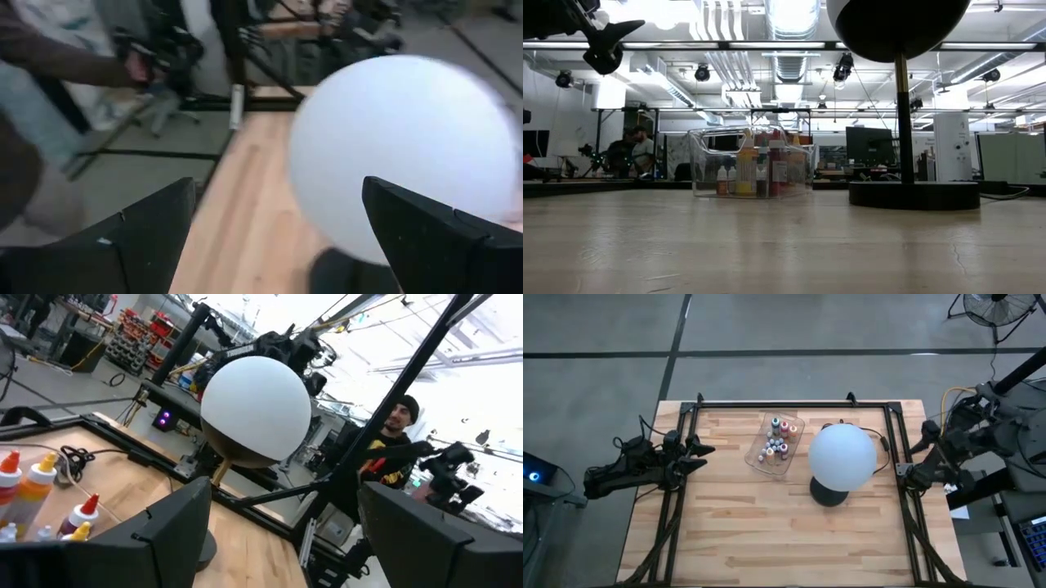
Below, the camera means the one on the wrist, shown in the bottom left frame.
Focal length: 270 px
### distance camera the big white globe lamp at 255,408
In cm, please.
47.0

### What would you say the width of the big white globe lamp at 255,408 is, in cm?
20.9

